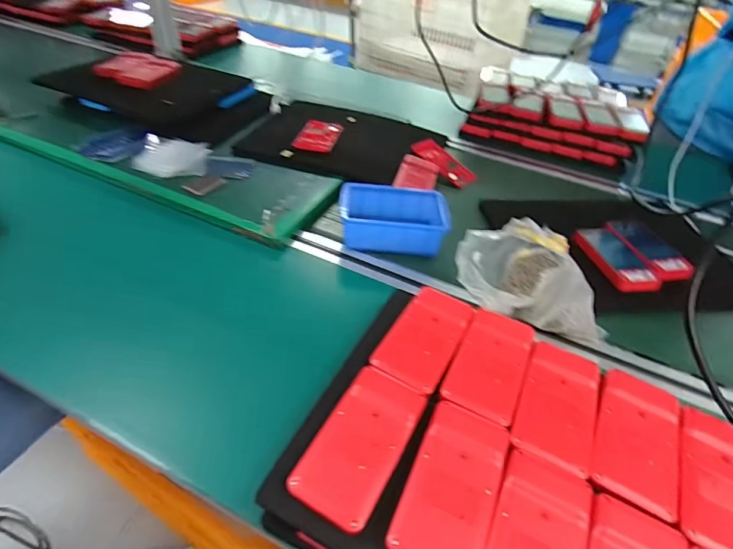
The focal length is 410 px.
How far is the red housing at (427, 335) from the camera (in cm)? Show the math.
Endpoints: (447, 294), (398, 380)
True size ≈ 9.6 cm
Size in the image = √((447 - 398)² + (380 - 294)²) = 99 px
Depth = focal length × true size / size in the image = 410 × 9.6 / 99 = 39.8 cm
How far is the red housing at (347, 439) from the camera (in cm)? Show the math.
Endpoints: (398, 381), (320, 515)
True size ≈ 12.2 cm
Size in the image = √((398 - 320)² + (515 - 381)²) = 155 px
Depth = focal length × true size / size in the image = 410 × 12.2 / 155 = 32.3 cm
